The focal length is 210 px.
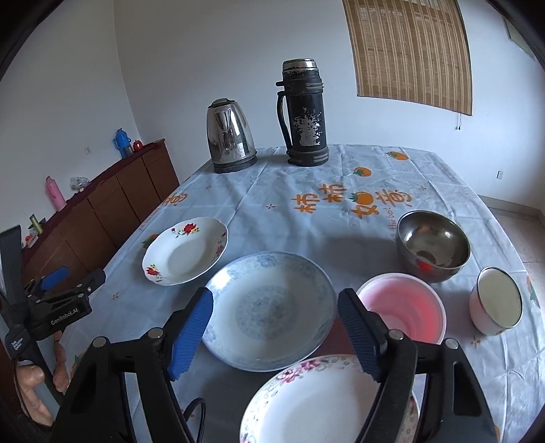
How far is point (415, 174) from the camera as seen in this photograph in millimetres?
517

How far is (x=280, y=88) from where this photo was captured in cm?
159.9

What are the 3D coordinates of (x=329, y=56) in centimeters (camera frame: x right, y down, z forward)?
(46.7, -138.7, 131.8)

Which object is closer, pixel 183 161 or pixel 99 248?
pixel 99 248

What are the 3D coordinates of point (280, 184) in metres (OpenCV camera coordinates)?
(0.022, -0.097, 0.552)

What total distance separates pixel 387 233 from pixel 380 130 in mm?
1669

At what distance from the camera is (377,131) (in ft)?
5.241

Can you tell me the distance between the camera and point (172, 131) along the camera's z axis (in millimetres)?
2136

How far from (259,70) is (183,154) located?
4.376 ft

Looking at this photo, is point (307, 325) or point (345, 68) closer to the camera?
point (307, 325)

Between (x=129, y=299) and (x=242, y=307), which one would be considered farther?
(x=129, y=299)

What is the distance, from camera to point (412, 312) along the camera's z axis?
0.209 m

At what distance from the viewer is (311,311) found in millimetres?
247

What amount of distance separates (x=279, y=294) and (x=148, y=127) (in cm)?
278.5

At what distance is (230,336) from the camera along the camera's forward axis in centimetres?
23.5

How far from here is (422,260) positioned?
22.1 cm

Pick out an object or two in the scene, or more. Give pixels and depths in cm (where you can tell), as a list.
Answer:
- pink plastic bowl [406,308]: 21.7 cm
- worn black thermos [305,115]: 53.8 cm
- blue-patterned plate [269,308]: 26.6 cm
- enamel cup [496,301]
- patterned tablecloth [306,218]: 41.7 cm
- pink-flowered plate [317,404]: 15.5 cm

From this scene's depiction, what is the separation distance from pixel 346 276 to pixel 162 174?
2.544 meters
